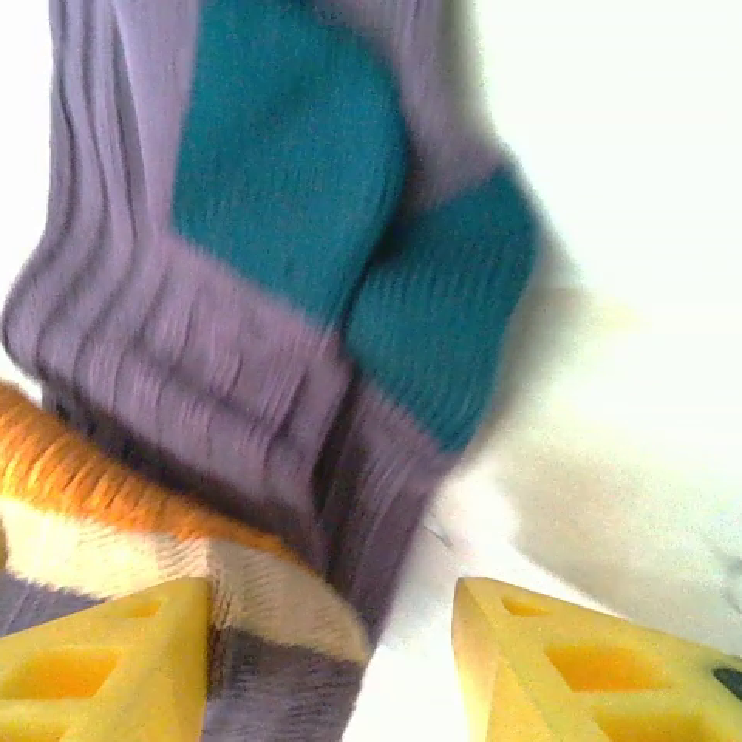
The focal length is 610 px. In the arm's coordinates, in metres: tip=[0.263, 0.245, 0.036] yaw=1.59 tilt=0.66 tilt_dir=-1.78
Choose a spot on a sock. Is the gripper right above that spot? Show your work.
Sock: at (229, 138)
Where the gripper would land: (407, 541)
Gap right in the picture ≈ -0.031 m
Gap up in the picture ≈ 0.070 m
Picture right, in the arm's axes = (cos(yaw), sin(yaw)) = (cos(1.59), sin(1.59)) = (-0.019, 1.000)
Picture up, in the arm's axes = (-sin(yaw), cos(yaw)) = (-1.000, -0.019)
Move = gap right × picture right + gap up × picture up = -0.031 × (-0.019, 1.000) + 0.070 × (-1.000, -0.019) = (-0.069, -0.032) m
New position = tip + move = (0.263, 0.245) + (-0.069, -0.032) = (0.194, 0.213) m
Distance to move = √((-0.069)² + (-0.032)²) = 0.076 m
Lined up (within 0.02 m)? 0.076 ≥ 0.02, so no
